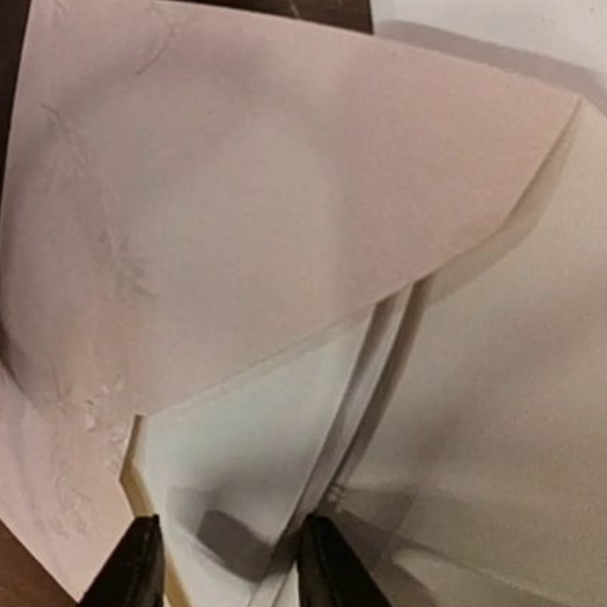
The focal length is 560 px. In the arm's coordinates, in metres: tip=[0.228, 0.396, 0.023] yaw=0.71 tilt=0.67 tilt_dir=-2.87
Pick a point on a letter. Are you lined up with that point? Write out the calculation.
Letter: at (247, 482)
Spot straight below the gripper: (245, 532)
Error right in the image ≈ 0.000 m
Error up in the image ≈ 0.012 m
Image right, in the arm's axes = (cos(yaw), sin(yaw)) = (cos(0.71), sin(0.71)) = (0.758, 0.652)
Image up, in the arm's axes = (-sin(yaw), cos(yaw)) = (-0.652, 0.758)
Move = error right · image right + error up · image up = 0.000 · (0.758, 0.652) + 0.012 · (-0.652, 0.758) = (-0.008, 0.009) m
New position = tip + move = (0.228, 0.396) + (-0.008, 0.009) = (0.220, 0.405) m
Distance to move = √((-0.008)² + 0.009²) = 0.012 m
Lined up (within 0.02 m)? 0.012 < 0.02, so yes
